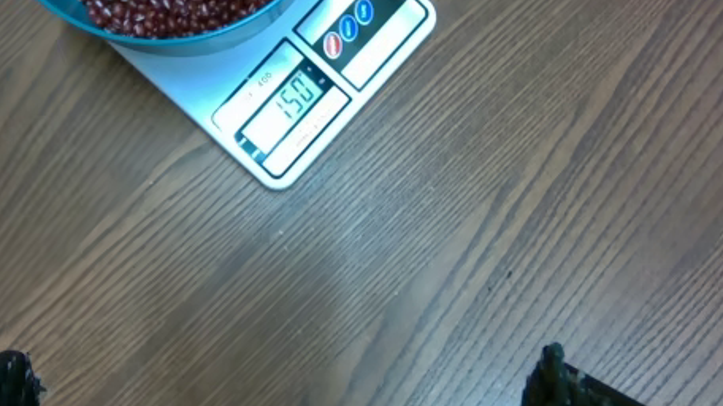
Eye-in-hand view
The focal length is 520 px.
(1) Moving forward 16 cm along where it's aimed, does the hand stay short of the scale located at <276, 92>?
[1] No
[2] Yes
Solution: 2
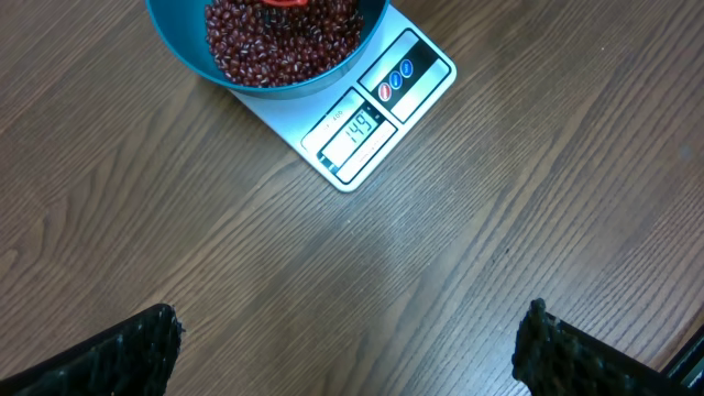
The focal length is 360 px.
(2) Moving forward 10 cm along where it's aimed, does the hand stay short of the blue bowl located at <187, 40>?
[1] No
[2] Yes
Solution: 2
